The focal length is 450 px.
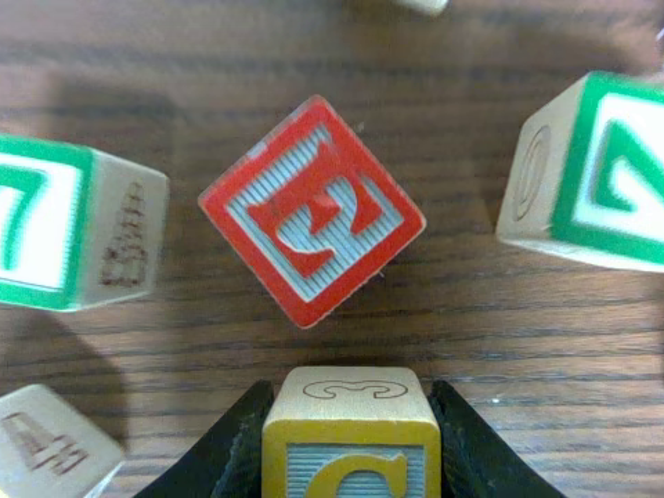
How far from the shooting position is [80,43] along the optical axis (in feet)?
0.37

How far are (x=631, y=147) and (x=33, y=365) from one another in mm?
141

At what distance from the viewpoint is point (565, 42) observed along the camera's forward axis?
0.345ft

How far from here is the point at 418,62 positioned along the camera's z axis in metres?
0.11

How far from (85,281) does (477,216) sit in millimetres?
85

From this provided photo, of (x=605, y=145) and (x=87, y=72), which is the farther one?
(x=87, y=72)

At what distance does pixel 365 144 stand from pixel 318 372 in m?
0.05

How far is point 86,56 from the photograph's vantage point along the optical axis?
4.46 inches

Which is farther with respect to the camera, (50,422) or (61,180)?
(50,422)

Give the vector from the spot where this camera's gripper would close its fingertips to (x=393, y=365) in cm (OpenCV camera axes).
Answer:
(1.3, -0.6, 1.3)

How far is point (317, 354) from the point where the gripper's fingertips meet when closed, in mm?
17

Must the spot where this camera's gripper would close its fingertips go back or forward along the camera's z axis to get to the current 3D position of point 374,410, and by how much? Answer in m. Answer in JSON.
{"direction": "back", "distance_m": 0.020}

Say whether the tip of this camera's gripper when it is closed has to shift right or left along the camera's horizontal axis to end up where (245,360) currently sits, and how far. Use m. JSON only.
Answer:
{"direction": "left", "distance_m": 0.023}

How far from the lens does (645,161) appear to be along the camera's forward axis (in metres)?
0.07

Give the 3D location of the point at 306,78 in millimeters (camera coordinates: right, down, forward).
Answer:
(-6, -42, 110)

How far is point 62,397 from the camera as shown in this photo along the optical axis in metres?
0.11

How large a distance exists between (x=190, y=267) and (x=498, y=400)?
0.267ft

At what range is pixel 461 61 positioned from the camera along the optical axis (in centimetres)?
10.7

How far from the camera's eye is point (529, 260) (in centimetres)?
10.6

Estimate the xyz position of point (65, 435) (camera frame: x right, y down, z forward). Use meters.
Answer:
(-0.061, 0.042, 0.103)

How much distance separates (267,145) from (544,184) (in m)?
0.05

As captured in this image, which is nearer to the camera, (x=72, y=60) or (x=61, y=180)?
(x=61, y=180)

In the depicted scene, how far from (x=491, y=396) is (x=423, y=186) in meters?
0.05

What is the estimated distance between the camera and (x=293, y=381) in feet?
0.30

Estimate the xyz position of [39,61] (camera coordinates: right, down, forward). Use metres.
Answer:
(-0.074, -0.047, 0.114)
